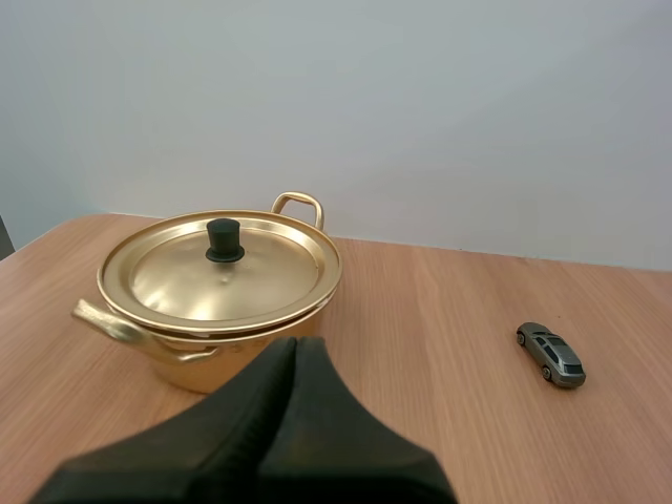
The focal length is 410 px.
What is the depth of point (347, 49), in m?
0.401
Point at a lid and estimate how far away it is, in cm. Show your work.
Location: (221, 272)
Edges: (105, 297), (335, 247)
Span in pixels = √((335 − 105)² + (297 − 247)²) = 235 px
Real span ≈ 16.3 cm
Depth = focal length × real span ÷ span in pixels = 410 × 16.3 ÷ 235 = 28.4 cm
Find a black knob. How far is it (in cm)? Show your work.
Location: (225, 249)
Edges: (225, 218), (225, 261)
Span in pixels = 261 − 218 = 43 px
Real span ≈ 3.0 cm
Depth = focal length × real span ÷ span in pixels = 410 × 3.0 ÷ 43 = 28.6 cm
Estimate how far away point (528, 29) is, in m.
0.383
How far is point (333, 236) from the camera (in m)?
0.506
